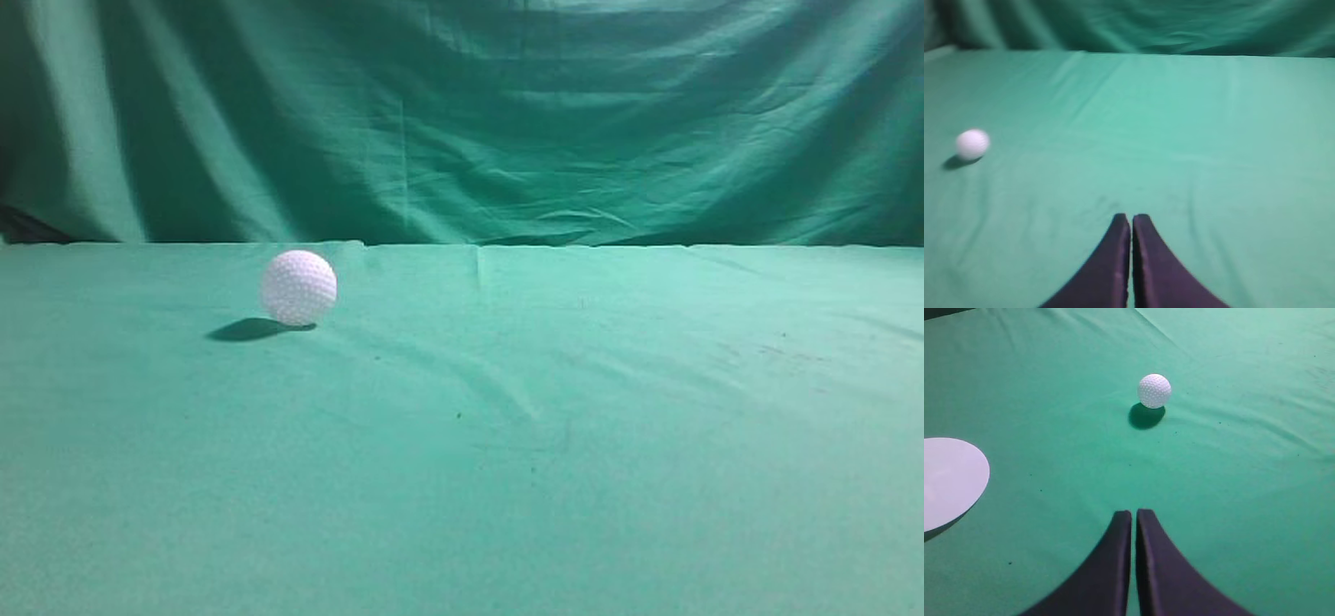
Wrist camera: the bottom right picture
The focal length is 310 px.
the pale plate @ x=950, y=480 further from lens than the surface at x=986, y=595 Yes.
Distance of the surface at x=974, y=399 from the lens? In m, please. 0.408 m or so.
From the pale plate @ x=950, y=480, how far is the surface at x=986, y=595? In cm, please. Roughly 12.7 cm.
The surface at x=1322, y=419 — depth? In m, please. 0.364 m or so.
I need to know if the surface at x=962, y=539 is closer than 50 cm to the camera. Yes.
